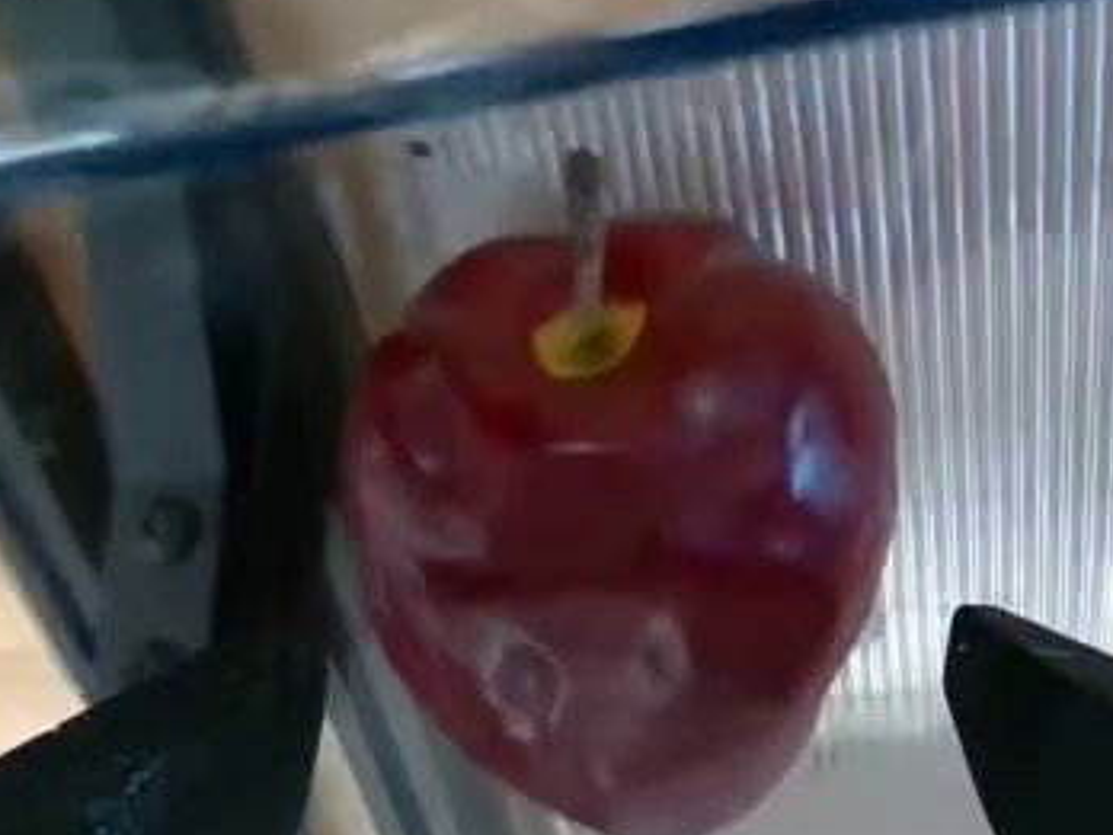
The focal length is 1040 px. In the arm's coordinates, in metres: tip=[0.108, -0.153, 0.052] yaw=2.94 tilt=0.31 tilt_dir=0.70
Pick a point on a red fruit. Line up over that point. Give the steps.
Red fruit: pixel (622, 529)
Where the gripper would land: (639, 603)
Gap right in the image ≈ -0.002 m
Gap up in the image ≈ 0.007 m
Image right, in the arm's axes = (cos(yaw), sin(yaw)) = (cos(2.94), sin(2.94)) = (-0.980, 0.200)
Image up, in the arm's axes = (-sin(yaw), cos(yaw)) = (-0.200, -0.980)
Move = gap right * image right + gap up * image up = -0.002 * (-0.980, 0.200) + 0.007 * (-0.200, -0.980) = (0.001, -0.007) m
Goal = tip + move = (0.108, -0.153) + (0.001, -0.007) = (0.109, -0.160) m
Length of the move = sqrt(0.001^2 + (-0.007)^2) = 0.007 m
Lined up before the move (within 0.02 m)? 0.007 < 0.02, so yes
